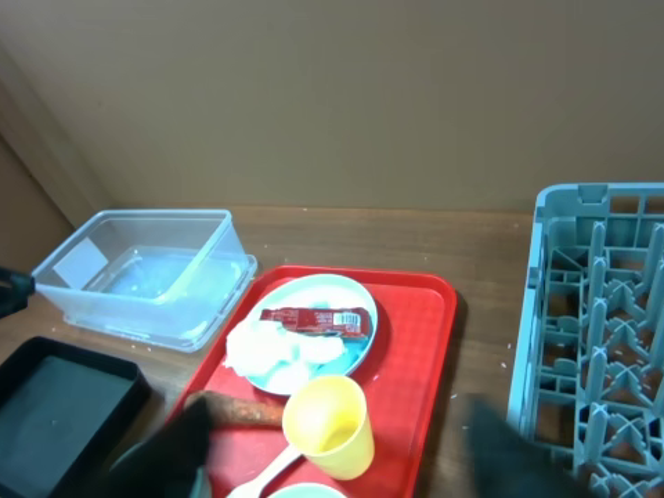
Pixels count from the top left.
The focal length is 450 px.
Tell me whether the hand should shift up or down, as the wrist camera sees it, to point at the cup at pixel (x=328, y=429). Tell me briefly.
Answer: Shift down.
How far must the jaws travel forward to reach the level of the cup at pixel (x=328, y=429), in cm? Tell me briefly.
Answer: I'd say 25.2cm.
